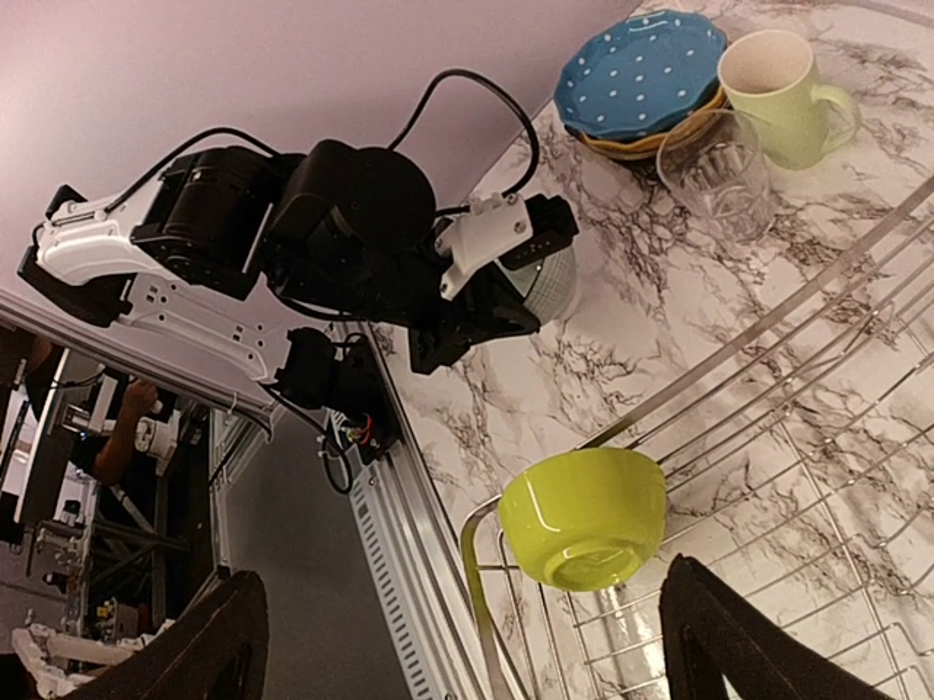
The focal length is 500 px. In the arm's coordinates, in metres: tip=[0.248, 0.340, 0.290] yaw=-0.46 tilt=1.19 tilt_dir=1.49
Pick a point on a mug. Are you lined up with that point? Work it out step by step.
Mug: at (766, 73)
Where the gripper would land if lowered straight down: (746, 593)
Offset right in the image ~ 0.163 m
Offset up in the image ~ 0.355 m
Image right, in the arm's axes = (cos(yaw), sin(yaw)) = (cos(-0.46), sin(-0.46)) = (0.896, -0.444)
Image up, in the arm's axes = (-sin(yaw), cos(yaw)) = (0.444, 0.896)
Move = offset right * image right + offset up * image up = 0.163 * (0.896, -0.444) + 0.355 * (0.444, 0.896) = (0.304, 0.246) m
Target = tip + move = (0.248, 0.340) + (0.304, 0.246) = (0.552, 0.586) m
Length of the move = sqrt(0.304**2 + 0.246**2) = 0.391 m
Lined up (within 0.02 m)? 0.391 >= 0.02, so no
